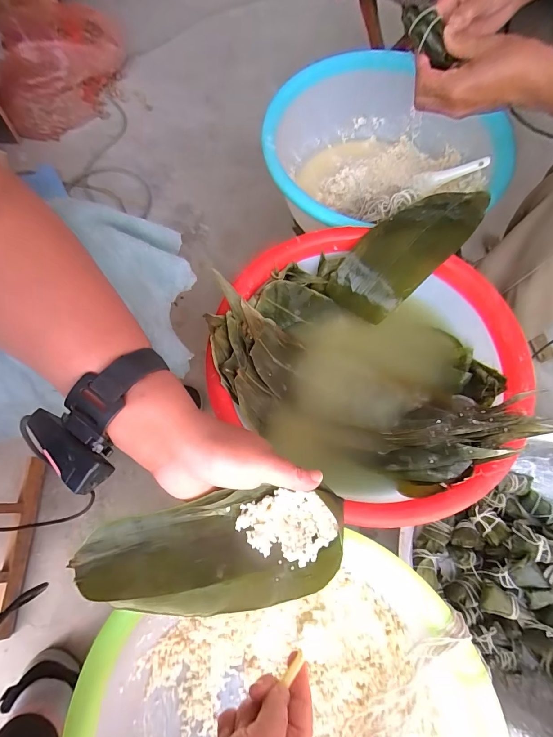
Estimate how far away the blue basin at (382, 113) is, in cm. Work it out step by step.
Edge pixels: (260, 138), (515, 138)
True size ≈ 40.8 cm
Size in pixels = 515 − 260 = 255 px
Focal length ≈ 360 px
Distance = focal length × true size ÷ size in pixels = 360 × 40.8 ÷ 255 = 57.6 cm
